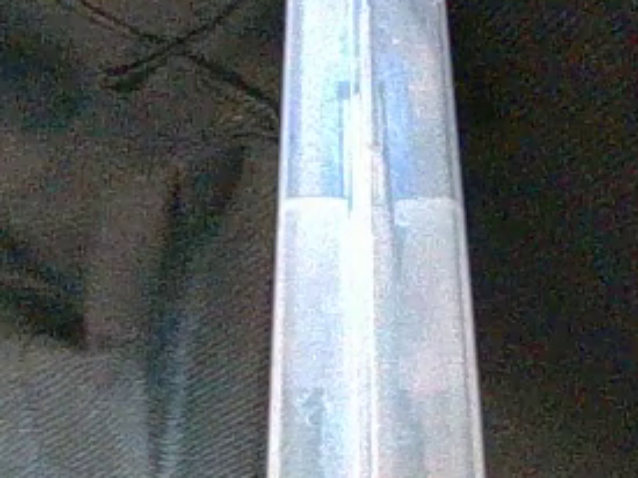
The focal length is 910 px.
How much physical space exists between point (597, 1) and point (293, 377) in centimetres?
9.2

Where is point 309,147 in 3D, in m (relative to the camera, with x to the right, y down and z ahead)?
(-0.001, -0.009, 0.090)

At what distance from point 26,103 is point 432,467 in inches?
6.03

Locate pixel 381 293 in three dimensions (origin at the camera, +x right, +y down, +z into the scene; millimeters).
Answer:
(6, 5, 80)

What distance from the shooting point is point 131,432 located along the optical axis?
0.165 m

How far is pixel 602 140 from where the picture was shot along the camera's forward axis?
14.4cm

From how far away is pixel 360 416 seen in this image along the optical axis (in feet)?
0.240

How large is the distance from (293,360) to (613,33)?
0.294 feet

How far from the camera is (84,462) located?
6.52 inches

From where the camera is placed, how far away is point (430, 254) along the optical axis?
0.082 m

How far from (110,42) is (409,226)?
0.115m

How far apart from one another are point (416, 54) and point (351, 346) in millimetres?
34

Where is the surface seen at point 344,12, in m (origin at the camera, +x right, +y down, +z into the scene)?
(0.003, -0.023, 0.099)

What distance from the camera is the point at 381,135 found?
0.090 meters

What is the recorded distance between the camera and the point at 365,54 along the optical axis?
0.095 m

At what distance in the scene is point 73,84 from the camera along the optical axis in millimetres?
193

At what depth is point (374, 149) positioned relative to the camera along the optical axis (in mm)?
89
